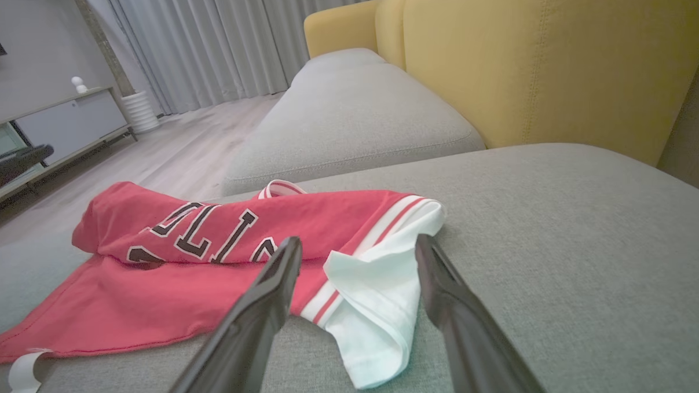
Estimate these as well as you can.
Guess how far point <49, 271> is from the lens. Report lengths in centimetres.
I'd say 31 centimeters.
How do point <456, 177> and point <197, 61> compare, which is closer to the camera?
Point <456, 177>, by the look of it.
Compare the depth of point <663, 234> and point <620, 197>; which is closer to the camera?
Point <663, 234> is nearer.
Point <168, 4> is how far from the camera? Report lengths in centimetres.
Its depth is about 310 centimeters.
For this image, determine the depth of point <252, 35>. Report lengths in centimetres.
The depth is 329 centimeters.
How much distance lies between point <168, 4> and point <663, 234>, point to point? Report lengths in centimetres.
That's roughly 415 centimeters.
